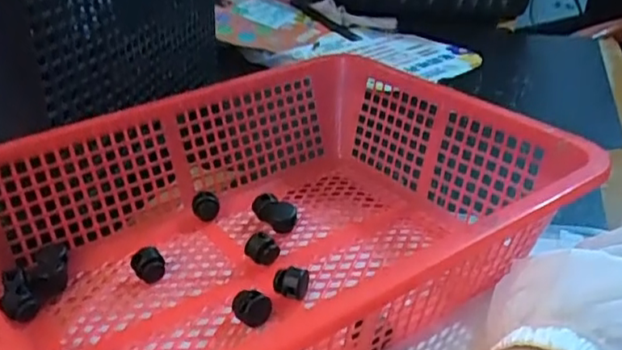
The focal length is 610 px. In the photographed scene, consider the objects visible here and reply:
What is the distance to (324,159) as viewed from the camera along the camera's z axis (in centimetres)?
44.6

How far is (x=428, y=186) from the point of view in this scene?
390 millimetres

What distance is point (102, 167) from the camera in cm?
36.1

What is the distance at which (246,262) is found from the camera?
13.45 inches

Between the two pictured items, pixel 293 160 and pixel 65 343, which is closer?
pixel 65 343

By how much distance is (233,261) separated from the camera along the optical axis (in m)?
0.349

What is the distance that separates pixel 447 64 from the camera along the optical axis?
66.5 cm

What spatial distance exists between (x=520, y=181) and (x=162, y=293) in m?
0.207

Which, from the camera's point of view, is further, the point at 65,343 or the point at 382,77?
the point at 382,77

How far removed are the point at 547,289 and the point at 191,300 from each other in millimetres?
180

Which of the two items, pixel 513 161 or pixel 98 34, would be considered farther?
pixel 98 34

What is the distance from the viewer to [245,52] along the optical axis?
0.664 meters

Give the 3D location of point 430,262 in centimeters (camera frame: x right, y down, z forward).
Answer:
(4.6, 3.3, 23.1)

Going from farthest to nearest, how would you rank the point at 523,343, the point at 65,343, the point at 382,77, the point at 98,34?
the point at 382,77
the point at 98,34
the point at 65,343
the point at 523,343

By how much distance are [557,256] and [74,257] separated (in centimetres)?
26.4

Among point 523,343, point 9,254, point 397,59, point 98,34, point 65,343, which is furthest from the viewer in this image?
point 397,59

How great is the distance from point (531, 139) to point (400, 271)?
0.473 feet

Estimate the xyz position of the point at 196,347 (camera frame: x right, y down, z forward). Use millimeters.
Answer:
(-56, 85, 296)

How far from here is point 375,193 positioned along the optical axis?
40.8 centimetres

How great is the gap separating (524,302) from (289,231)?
6.22 inches

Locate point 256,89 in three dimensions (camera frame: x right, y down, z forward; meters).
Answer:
(-0.037, -0.059, 0.412)

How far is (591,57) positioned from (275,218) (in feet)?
2.028

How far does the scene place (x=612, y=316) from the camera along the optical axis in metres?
0.219
